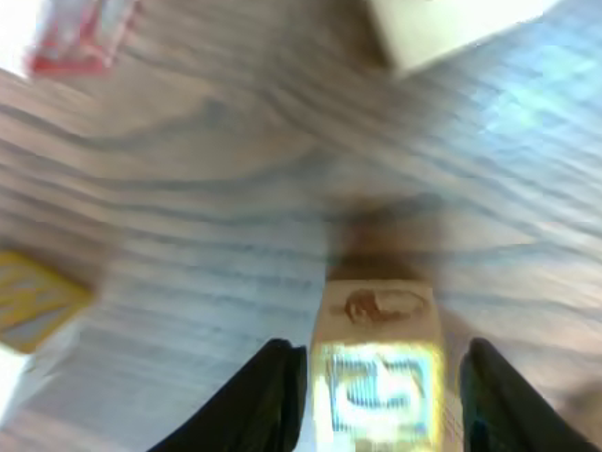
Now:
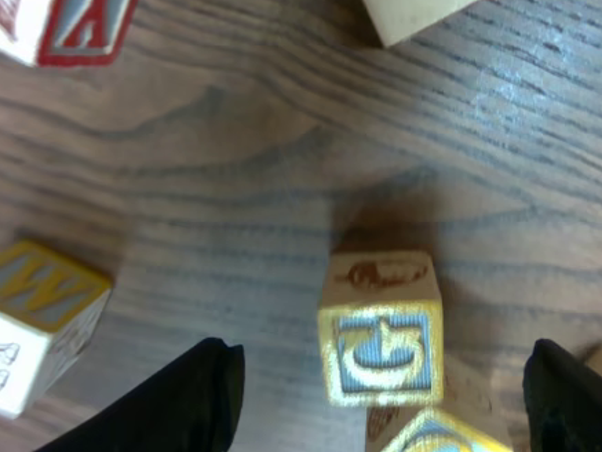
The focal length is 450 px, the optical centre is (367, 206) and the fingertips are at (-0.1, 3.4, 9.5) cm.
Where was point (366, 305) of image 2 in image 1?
[362, 342]
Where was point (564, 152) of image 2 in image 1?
[581, 186]
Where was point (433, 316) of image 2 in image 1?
[433, 358]
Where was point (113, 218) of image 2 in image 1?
[97, 230]
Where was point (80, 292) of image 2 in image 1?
[60, 307]
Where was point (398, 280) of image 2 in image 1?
[397, 314]
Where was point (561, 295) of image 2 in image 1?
[565, 333]
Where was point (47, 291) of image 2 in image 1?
[25, 307]
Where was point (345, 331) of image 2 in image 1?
[338, 366]
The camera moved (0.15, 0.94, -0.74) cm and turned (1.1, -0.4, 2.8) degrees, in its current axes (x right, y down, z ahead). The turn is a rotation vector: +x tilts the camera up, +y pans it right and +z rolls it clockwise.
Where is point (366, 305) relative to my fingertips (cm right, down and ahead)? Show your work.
In image 1: (362, 342)
Lens distortion: small
Without the rotation = (362, 342) rotated by (-1.1, 0.4, -2.8) degrees = (372, 351)
Disparity in y = 351 - 305 = 46 px
Pixels from centre = 351 - 206 = 145 px
Depth = (focal length · move down - pixels from centre · move ahead) / disparity = (450 · 0.94 - 145 · (-0.74)) / 46 = (423 - (-107.3)) / 46 = 530.3 / 46 = 11.5 cm
Right of the camera = (x - centre x) · depth / focal length = (366 - 367) · 11.5 / 450 = 0.0 cm
Down from the camera = (y - centre y) · depth / focal length = (305 - 206) · 11.5 / 450 = 2.5 cm
Offset = (right, down, depth) - fingertips = (0.0, 2.5, 11.5) - (-0.1, 3.4, 9.5) = (0.1, -0.9, 2.0) cm
If I closed now, would that point be between the fingertips? no
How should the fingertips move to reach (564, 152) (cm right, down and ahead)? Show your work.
In image 1: (581, 186)
Lens distortion: small
Without the rotation = (581, 186) rotated by (-1.1, 0.4, -2.8) degrees = (584, 184)
Disparity in y = 184 - 152 = 32 px
Pixels from centre = 184 - 206 = -22 px
Depth = (focal length · move down - pixels from centre · move ahead) / disparity = (450 · 0.94 - (-22) · (-0.74)) / 32 = (423 - 16.28) / 32 = 406.72 / 32 = 12.7 cm
Right of the camera = (x - centre x) · depth / focal length = (564 - 367) · 12.7 / 450 = 5.6 cm
Down from the camera = (y - centre y) · depth / focal length = (152 - 206) · 12.7 / 450 = -1.5 cm
Offset = (right, down, depth) - fingertips = (5.6, -1.5, 12.7) - (-0.1, 3.4, 9.5) = (5.7, -4.9, 3.2) cm
If I closed now, would that point be between the fingertips? no
